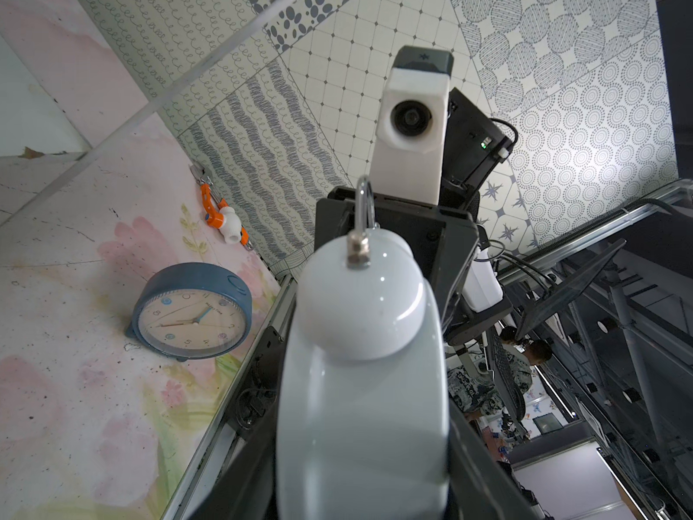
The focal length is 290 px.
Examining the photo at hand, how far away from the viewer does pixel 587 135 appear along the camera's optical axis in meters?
0.619

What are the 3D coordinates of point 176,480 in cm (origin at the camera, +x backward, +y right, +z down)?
(-32.8, -18.1, 22.1)

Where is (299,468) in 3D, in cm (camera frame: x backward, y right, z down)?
(-6.9, -1.1, 4.5)

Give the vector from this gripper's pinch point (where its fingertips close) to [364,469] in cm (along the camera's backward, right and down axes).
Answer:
(2.8, -0.1, -0.3)

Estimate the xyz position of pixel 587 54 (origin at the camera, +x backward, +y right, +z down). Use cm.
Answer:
(-55.8, 49.3, -39.3)

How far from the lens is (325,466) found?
6.9 cm

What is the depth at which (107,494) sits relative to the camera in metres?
0.276

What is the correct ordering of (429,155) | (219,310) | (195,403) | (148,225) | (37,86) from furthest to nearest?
(148,225), (195,403), (219,310), (37,86), (429,155)

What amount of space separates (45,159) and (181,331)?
228mm

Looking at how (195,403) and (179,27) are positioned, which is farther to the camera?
(179,27)

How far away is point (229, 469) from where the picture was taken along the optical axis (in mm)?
70

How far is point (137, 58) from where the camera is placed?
63.6cm

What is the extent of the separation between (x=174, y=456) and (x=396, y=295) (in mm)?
385

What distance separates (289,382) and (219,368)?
0.427 meters

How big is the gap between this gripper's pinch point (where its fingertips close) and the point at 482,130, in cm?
21.1

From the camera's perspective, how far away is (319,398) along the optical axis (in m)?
0.073

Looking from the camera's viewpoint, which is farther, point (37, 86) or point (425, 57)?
point (37, 86)

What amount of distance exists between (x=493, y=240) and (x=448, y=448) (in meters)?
0.747

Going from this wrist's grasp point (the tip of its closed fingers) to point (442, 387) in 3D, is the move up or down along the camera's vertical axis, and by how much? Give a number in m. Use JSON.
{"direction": "up", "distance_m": 0.018}

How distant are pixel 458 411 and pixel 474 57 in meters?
0.693

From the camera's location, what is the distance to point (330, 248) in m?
0.080

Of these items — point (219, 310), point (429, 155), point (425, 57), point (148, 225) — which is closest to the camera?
point (425, 57)

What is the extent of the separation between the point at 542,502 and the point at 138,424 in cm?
368.2

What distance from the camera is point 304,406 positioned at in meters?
0.072

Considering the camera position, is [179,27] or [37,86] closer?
[37,86]

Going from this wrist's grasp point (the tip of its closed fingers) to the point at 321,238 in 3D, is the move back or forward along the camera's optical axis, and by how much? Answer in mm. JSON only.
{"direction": "forward", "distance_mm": 72}

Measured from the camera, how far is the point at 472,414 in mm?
1373
